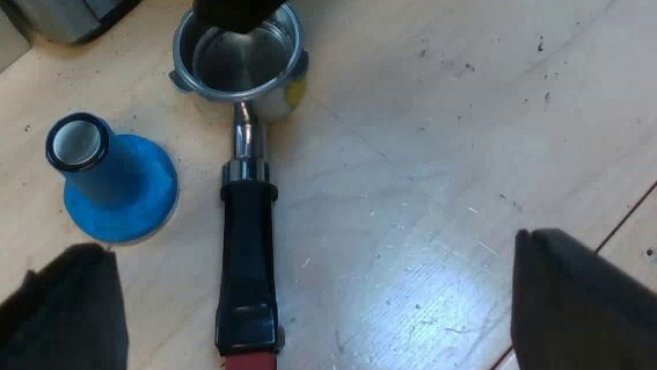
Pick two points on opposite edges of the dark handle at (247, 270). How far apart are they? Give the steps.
Actual span ≈ 7.0 cm
Endpoints: (247, 181), (247, 352)
Span in pixels = 352 - 181 = 171 px
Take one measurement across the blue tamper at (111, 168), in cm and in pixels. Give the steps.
Actual span ≈ 4.7 cm
Endpoints: (84, 231), (127, 134)
Span in pixels = √((127 - 84)² + (231 - 134)²) = 106 px
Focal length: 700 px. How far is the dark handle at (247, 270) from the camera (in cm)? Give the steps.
Depth = focal length × actual span / span in pixels = 700 × 7.0 / 171 = 28.7 cm
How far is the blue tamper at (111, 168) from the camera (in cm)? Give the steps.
Depth = focal length × actual span / span in pixels = 700 × 4.7 / 106 = 31.0 cm
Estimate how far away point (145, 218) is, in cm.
31.0
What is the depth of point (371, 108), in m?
0.342
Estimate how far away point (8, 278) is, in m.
0.318
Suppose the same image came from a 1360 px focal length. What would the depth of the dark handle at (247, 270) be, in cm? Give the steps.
Depth = focal length × actual span / span in pixels = 1360 × 7.0 / 171 = 55.7 cm
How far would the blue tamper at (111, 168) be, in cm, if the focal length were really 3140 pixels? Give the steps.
Depth = focal length × actual span / span in pixels = 3140 × 4.7 / 106 = 139.2 cm
